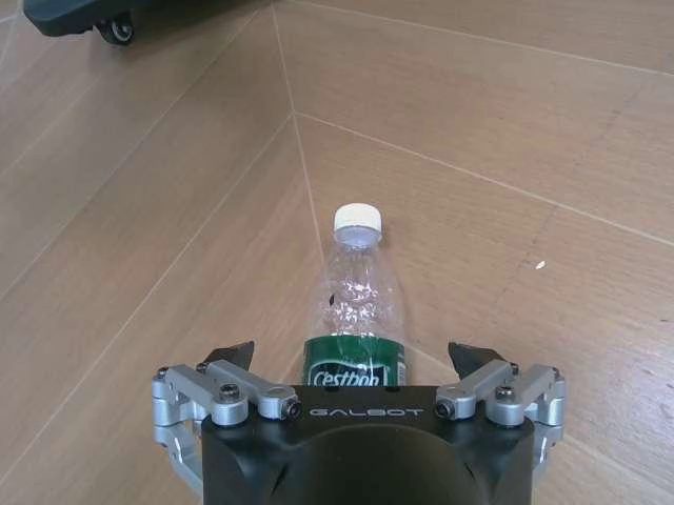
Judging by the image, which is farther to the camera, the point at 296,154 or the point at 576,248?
the point at 296,154

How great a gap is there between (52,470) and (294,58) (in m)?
0.39

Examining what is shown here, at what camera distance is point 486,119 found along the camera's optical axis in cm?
31.8

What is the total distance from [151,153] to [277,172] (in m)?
0.11

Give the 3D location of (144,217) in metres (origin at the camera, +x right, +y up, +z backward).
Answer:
(-0.150, 0.030, -0.329)

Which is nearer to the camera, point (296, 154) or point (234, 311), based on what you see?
point (234, 311)

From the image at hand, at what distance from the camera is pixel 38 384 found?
281 mm

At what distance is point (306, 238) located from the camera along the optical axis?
36.1cm

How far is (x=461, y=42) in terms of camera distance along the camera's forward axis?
1.140ft

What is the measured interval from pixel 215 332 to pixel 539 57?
33.2 cm

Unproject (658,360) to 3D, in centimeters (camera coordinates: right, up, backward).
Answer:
(18.0, -5.8, -22.5)

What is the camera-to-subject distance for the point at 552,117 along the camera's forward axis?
0.981 feet

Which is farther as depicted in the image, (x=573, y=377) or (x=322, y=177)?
(x=322, y=177)

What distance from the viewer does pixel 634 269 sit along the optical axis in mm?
246

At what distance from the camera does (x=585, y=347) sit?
242mm

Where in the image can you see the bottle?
(357,289)

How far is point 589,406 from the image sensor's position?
23.1cm

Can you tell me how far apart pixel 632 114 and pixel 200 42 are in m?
0.39
